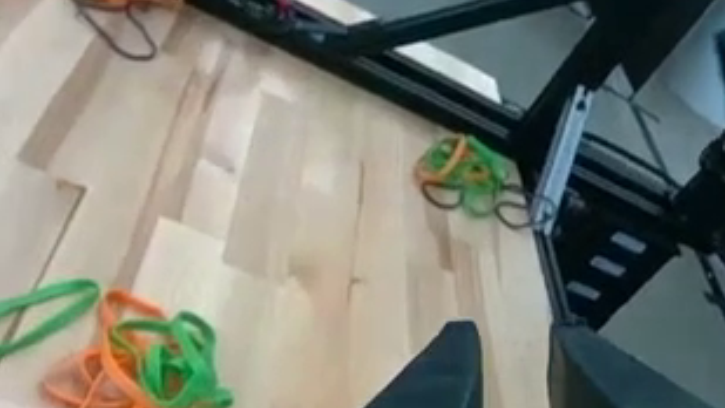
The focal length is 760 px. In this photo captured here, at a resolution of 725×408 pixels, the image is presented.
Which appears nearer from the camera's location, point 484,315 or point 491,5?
point 484,315

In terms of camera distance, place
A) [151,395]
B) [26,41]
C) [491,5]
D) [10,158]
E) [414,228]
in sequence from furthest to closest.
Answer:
1. [491,5]
2. [414,228]
3. [26,41]
4. [10,158]
5. [151,395]

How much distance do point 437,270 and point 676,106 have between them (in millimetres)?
4461

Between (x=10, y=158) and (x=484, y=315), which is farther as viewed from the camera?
(x=484, y=315)

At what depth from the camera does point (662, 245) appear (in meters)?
0.85

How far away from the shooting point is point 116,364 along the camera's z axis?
37.7 centimetres

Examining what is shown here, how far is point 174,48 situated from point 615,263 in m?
0.54

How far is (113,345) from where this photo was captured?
0.39 m

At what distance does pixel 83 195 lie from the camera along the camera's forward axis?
471 mm

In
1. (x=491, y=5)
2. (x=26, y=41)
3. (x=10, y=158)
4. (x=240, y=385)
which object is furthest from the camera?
(x=491, y=5)

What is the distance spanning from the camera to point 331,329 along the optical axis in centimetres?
48.7

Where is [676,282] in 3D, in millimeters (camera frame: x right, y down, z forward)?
(1233, 307, 2852)

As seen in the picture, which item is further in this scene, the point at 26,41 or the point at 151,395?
the point at 26,41

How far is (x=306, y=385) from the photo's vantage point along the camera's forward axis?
1.456 ft

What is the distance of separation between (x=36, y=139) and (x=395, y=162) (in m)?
0.29

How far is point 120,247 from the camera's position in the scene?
455mm

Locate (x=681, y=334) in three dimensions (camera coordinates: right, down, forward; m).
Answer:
(1.125, 0.459, 2.559)

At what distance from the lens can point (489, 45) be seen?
11.910 ft

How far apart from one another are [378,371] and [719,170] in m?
0.54

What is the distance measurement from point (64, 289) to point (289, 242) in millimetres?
158

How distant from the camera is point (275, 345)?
1.497ft

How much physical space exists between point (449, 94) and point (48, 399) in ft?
1.76

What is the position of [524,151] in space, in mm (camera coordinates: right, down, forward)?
(171, -55, 785)
